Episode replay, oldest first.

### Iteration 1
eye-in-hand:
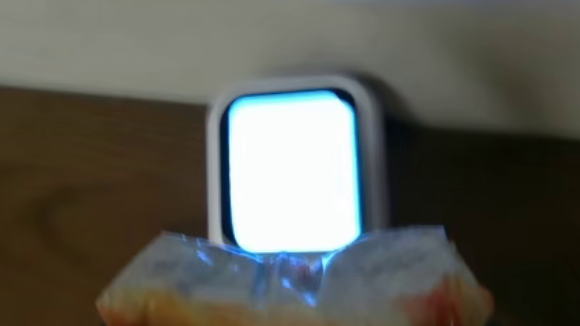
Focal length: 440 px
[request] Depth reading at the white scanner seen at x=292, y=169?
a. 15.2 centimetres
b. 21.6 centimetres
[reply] b

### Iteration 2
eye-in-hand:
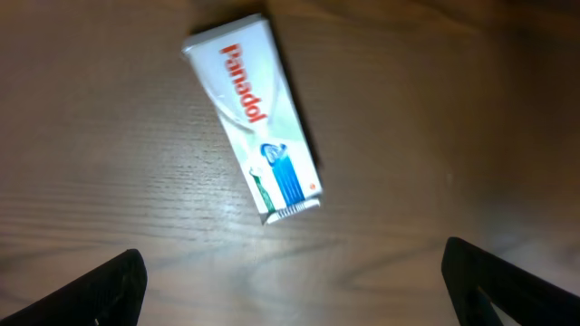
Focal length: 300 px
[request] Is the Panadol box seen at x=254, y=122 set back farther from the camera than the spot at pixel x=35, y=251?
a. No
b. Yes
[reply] a

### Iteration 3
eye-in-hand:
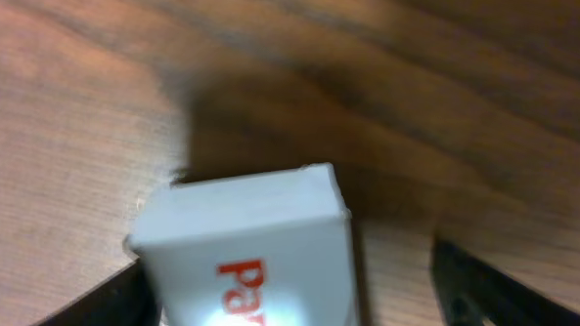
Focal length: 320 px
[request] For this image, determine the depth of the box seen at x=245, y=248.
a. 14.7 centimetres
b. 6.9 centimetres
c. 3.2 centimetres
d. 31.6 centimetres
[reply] b
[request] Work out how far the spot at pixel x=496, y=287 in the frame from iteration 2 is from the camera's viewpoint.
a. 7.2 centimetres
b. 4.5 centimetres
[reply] a
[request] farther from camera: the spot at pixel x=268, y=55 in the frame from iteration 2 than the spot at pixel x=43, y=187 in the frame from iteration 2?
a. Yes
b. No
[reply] b

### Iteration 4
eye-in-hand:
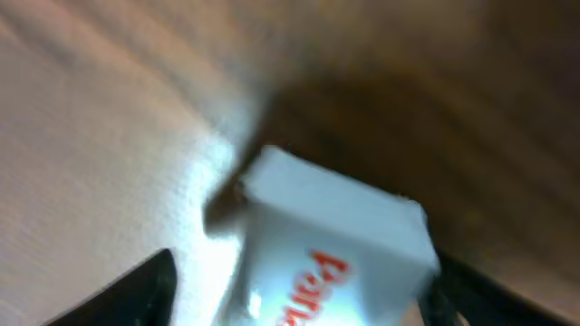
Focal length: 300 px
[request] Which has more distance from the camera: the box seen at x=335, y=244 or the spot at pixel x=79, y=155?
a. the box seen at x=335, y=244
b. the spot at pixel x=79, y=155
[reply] b
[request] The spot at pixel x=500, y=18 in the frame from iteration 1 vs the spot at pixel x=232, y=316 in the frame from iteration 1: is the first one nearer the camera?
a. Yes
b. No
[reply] b
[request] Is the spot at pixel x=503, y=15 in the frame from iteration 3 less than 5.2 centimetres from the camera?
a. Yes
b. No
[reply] b
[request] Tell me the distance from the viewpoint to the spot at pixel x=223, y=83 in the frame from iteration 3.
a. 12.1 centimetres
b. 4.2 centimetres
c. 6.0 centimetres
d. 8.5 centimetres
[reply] d
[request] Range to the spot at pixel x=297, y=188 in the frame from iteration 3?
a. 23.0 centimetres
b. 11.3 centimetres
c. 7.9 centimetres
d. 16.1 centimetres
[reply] c
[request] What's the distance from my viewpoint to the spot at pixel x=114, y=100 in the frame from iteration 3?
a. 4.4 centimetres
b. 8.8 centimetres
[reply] b
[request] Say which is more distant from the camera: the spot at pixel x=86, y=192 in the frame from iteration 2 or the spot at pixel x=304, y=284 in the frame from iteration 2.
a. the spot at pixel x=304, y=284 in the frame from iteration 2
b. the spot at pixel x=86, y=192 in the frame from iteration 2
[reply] a
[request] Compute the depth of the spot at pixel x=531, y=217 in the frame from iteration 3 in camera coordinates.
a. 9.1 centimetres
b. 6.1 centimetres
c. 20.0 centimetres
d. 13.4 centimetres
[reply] a
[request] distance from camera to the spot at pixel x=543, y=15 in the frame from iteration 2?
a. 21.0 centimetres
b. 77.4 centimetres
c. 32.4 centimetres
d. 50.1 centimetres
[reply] a
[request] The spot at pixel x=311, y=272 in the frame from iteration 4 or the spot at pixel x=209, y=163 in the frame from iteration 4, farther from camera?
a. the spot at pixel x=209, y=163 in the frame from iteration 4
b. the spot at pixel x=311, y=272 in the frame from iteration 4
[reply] a
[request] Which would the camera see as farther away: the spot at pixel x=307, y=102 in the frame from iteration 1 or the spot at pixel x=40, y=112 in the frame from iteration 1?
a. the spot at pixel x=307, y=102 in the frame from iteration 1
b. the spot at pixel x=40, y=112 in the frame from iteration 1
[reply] b
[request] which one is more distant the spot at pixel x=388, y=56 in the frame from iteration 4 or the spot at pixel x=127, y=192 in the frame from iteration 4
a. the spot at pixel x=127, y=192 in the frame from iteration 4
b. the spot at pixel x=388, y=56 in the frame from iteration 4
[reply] a
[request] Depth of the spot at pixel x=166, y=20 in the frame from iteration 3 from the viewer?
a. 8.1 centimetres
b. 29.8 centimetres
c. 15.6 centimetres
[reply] a
